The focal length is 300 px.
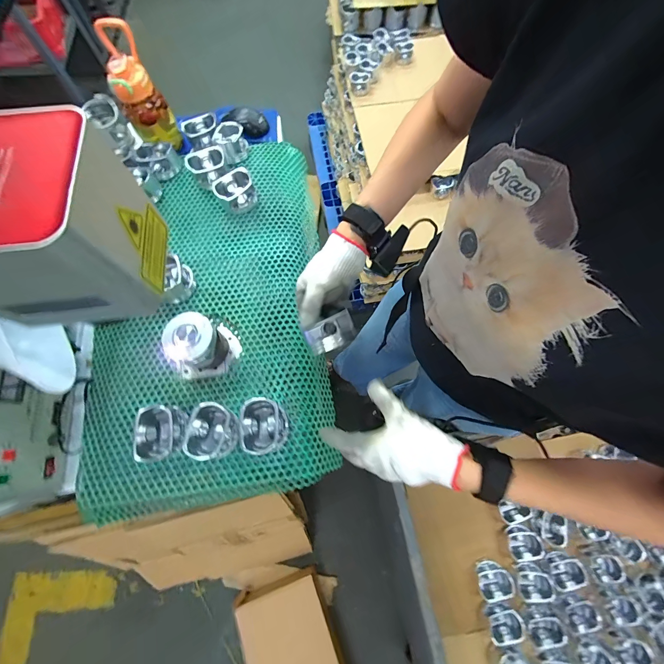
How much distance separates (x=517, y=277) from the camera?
19.3cm

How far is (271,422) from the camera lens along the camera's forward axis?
437 millimetres

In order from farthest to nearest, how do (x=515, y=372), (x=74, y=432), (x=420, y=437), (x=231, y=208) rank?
(x=231, y=208) → (x=74, y=432) → (x=420, y=437) → (x=515, y=372)

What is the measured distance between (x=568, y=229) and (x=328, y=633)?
3.991 feet

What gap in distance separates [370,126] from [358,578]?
1.66 meters

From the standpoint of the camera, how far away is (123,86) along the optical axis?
22.08 inches

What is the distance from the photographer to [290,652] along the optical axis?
0.87 meters

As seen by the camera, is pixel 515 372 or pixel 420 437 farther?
pixel 420 437

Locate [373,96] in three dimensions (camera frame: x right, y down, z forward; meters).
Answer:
(0.166, -0.947, 1.216)

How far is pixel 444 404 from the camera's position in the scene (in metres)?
0.51

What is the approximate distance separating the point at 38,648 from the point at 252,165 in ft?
4.57

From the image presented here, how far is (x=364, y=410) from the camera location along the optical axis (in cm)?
114.5

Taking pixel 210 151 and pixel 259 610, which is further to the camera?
pixel 259 610

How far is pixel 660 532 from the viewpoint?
0.24 metres

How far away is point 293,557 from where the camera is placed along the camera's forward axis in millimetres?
997

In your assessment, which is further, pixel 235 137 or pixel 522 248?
pixel 235 137

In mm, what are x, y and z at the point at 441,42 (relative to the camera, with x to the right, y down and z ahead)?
(464, -1228, 1284)

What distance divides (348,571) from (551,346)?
112.7 cm

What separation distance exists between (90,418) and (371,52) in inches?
62.05

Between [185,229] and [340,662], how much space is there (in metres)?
1.22

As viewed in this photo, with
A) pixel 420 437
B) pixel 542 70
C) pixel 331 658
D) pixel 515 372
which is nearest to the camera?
pixel 542 70

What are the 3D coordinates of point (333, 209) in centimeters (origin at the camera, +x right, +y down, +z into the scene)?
(0.6, -54.3, 134.0)

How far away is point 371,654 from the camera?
2.889ft
